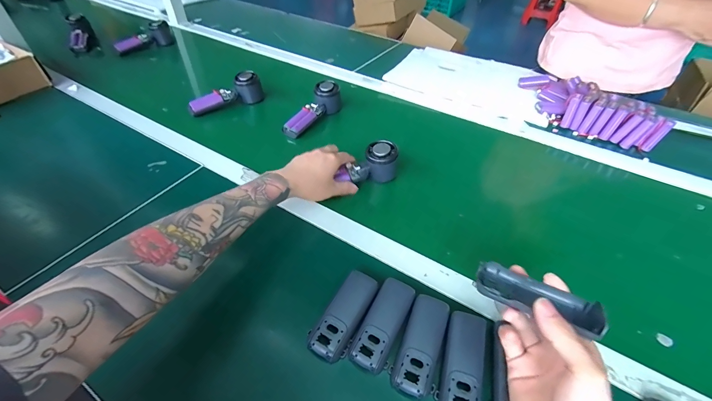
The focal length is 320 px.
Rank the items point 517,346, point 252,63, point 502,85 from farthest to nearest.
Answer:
point 252,63
point 502,85
point 517,346

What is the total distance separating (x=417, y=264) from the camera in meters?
0.45

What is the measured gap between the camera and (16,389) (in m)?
0.19

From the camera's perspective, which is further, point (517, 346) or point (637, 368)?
point (637, 368)

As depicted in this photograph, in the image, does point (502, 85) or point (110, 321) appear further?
point (502, 85)

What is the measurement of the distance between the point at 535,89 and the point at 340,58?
0.52 meters

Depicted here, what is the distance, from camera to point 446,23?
1387mm

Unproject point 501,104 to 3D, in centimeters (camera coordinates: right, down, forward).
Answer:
(34.0, -22.5, 74.7)

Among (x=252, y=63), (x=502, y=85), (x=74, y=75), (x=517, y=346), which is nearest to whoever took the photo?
(x=517, y=346)

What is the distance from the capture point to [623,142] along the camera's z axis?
64.2 centimetres

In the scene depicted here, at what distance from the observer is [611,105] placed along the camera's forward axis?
2.074ft

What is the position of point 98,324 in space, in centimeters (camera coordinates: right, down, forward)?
(-19.9, 9.6, 24.6)

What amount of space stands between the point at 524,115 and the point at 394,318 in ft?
1.89

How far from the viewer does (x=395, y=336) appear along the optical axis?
36.4 centimetres

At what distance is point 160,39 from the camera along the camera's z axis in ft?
3.09

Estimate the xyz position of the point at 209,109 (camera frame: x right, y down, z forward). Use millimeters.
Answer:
(-317, -196, 689)

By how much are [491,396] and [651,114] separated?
0.63 metres

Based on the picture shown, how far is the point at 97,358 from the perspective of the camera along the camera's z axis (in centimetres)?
24.6

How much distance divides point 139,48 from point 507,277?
3.610 feet

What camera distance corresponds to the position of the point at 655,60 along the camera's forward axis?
74.9cm

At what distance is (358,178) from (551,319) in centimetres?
34.5

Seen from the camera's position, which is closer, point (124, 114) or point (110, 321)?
point (110, 321)

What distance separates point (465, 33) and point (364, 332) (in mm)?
1436
